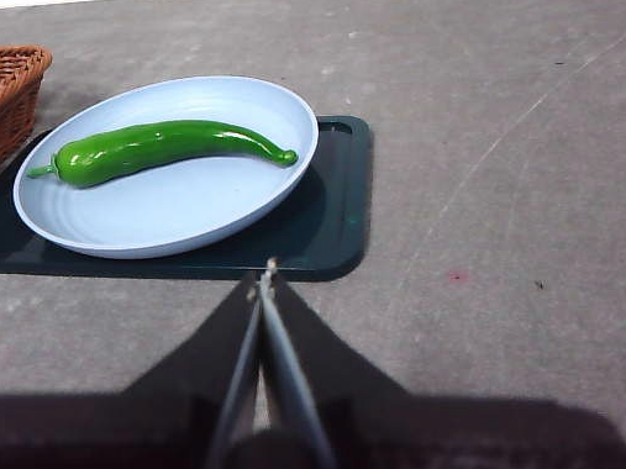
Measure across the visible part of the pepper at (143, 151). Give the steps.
Real size: about 14.2 cm
Edge pixels: (51, 161), (267, 139)
Size in the image = sqrt((267 - 51)^2 + (161 - 139)^2) = 217 px
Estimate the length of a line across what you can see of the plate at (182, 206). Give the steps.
Real size: about 18.6 cm
Edge pixels: (21, 216), (315, 118)
Size in the image = sqrt((315 - 21)^2 + (216 - 118)^2) = 310 px
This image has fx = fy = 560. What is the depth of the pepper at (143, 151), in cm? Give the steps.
Depth = focal length * real size / size in the image = 560 * 14.2 / 217 = 36.6 cm
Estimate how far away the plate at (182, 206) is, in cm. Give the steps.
Depth = focal length * real size / size in the image = 560 * 18.6 / 310 = 33.6 cm
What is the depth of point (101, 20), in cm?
70.0
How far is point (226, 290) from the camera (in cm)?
29.3
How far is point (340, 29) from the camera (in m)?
0.57
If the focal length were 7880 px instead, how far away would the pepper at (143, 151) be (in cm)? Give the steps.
Depth = focal length * real size / size in the image = 7880 * 14.2 / 217 = 515.6 cm
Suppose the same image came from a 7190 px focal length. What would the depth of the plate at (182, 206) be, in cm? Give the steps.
Depth = focal length * real size / size in the image = 7190 * 18.6 / 310 = 431.4 cm
